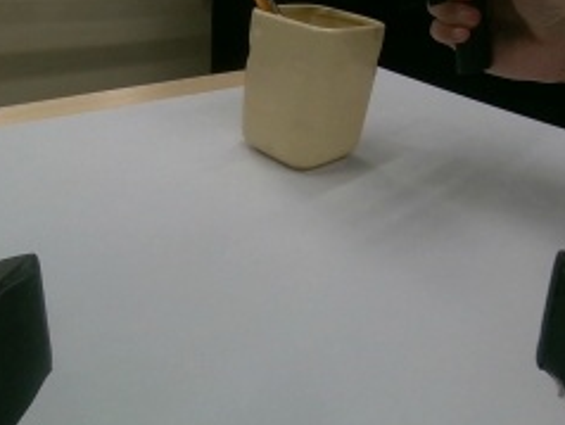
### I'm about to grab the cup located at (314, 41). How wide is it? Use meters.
0.102

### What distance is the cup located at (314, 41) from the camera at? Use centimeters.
35.6

